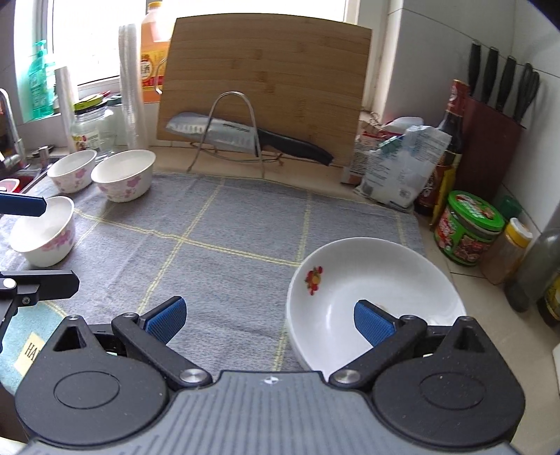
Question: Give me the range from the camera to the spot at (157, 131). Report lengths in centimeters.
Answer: 42.2 cm

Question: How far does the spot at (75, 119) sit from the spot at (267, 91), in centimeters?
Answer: 43.0 cm

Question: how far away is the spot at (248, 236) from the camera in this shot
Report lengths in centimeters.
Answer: 32.8 cm

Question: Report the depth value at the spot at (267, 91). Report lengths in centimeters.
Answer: 36.9 cm

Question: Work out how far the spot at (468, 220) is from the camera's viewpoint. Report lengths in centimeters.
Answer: 27.9 cm

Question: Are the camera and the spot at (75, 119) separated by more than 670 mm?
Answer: No

